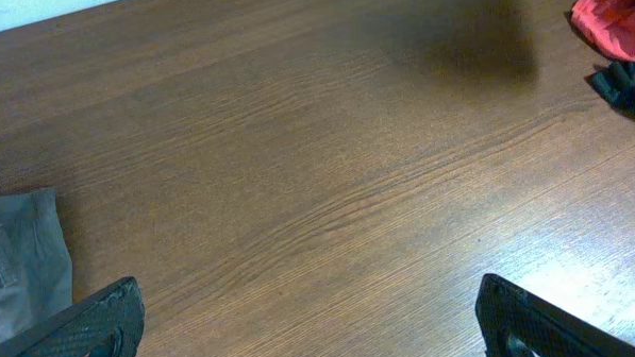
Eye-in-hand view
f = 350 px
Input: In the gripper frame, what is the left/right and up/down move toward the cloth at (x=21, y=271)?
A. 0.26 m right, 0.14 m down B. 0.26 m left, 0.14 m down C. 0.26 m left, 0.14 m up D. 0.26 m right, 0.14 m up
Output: B
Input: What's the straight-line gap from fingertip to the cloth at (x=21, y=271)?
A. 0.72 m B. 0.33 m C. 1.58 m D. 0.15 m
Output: B
